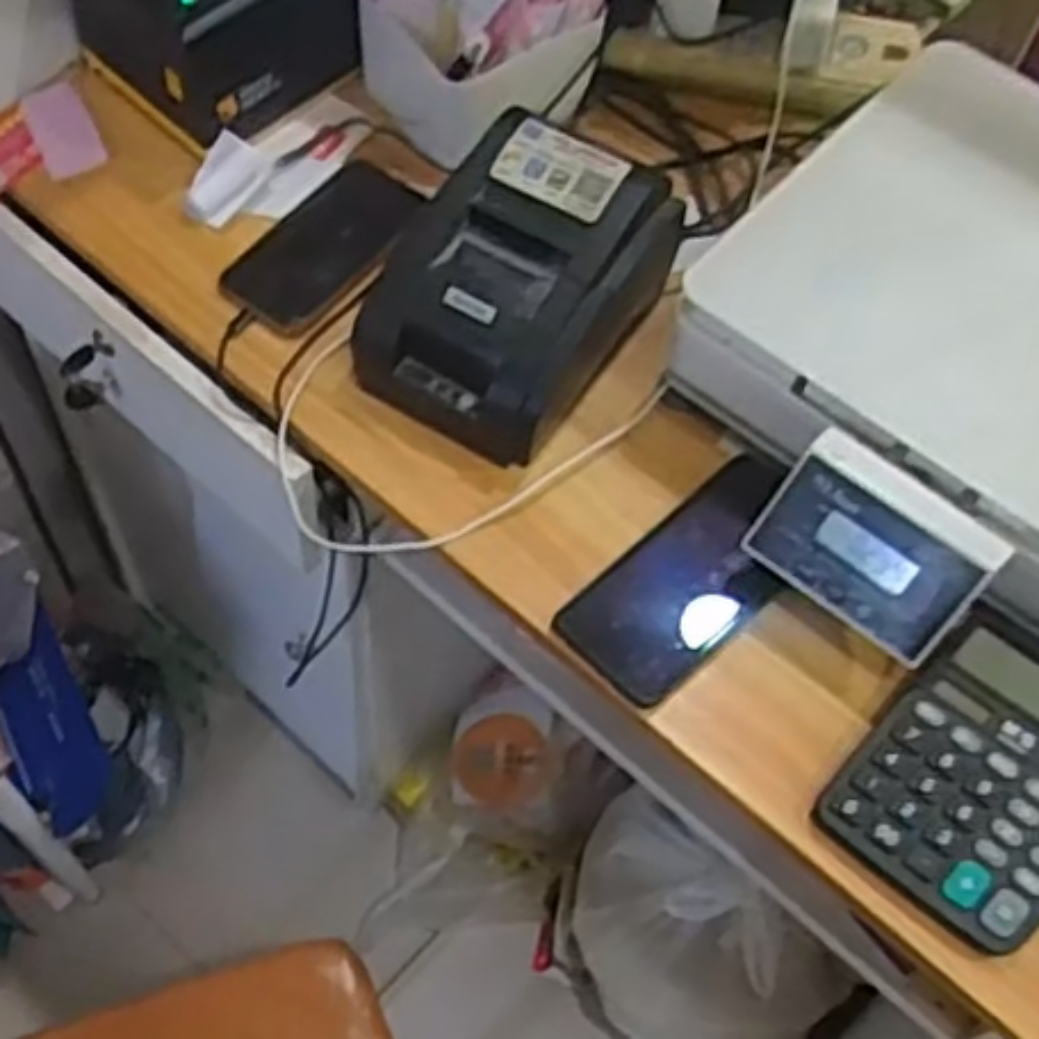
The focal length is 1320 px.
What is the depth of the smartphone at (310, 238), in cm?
87.0
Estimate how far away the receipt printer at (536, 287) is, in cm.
77.7
